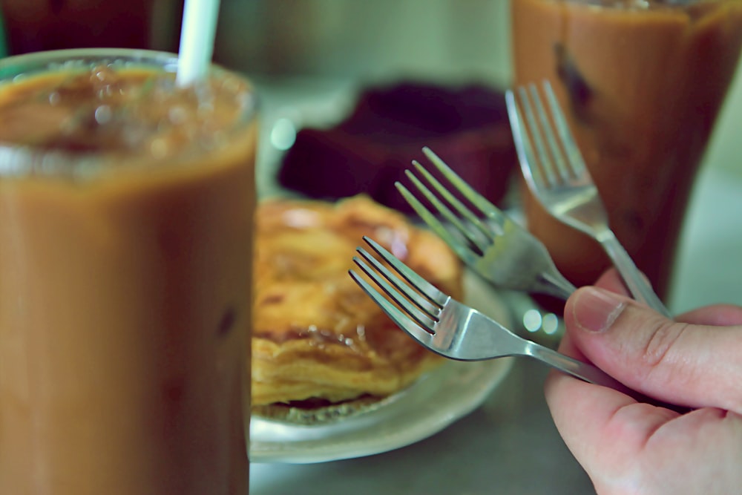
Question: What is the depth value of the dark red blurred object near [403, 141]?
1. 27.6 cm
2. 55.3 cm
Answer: 2

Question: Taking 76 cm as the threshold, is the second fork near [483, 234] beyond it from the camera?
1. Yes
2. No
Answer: 2

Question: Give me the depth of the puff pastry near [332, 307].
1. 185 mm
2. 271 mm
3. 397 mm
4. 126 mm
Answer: 3

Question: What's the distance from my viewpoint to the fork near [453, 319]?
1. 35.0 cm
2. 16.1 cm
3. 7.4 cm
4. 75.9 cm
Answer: 1

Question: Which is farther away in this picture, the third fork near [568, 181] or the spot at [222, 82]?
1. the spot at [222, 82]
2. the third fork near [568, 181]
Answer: 2

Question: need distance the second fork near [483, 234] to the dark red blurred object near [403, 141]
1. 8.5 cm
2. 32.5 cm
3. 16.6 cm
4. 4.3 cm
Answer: 3

